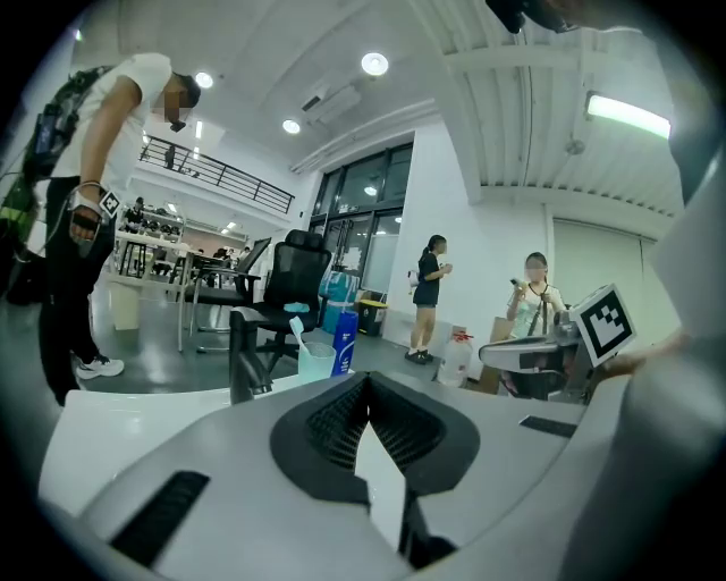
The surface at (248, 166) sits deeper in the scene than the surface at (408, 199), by 0.95m.
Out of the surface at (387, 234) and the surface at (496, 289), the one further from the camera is the surface at (387, 234).
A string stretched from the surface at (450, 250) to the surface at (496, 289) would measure 0.87m.
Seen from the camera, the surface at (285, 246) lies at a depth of 1.42m.
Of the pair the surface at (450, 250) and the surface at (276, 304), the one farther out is the surface at (450, 250).
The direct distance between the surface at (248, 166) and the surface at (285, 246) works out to 4.95m.
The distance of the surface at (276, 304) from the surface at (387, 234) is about 2.87m.
